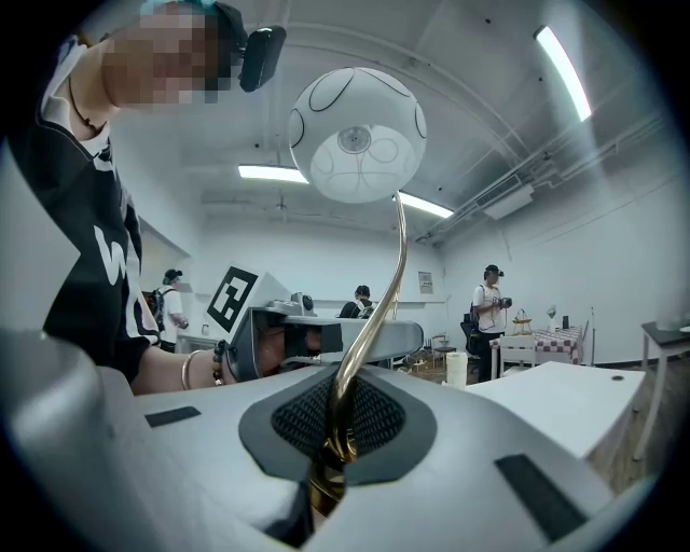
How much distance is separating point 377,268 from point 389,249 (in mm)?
607

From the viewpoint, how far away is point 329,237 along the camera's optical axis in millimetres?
3387

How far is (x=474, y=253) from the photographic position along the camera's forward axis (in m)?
3.175

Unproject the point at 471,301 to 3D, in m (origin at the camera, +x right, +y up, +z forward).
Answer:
(2.966, -0.482, 3.247)

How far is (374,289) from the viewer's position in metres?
3.474

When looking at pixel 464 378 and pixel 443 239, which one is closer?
pixel 464 378

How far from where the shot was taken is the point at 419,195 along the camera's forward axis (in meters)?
2.876

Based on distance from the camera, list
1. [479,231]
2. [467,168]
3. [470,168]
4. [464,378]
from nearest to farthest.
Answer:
1. [464,378]
2. [470,168]
3. [467,168]
4. [479,231]

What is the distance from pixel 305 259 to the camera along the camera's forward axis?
10.417 ft

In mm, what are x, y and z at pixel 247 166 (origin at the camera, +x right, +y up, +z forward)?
(-1222, 1435, 1623)

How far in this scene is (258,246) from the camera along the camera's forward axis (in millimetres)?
2958

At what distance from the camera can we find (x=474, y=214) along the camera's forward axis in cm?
304.3

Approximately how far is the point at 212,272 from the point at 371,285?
3.225 m

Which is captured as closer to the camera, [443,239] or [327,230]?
[327,230]

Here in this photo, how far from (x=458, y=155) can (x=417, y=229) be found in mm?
1892

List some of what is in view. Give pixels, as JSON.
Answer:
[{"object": "checked cloth", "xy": [560, 343]}]

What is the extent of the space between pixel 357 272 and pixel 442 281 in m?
2.510

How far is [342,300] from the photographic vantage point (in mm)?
3243
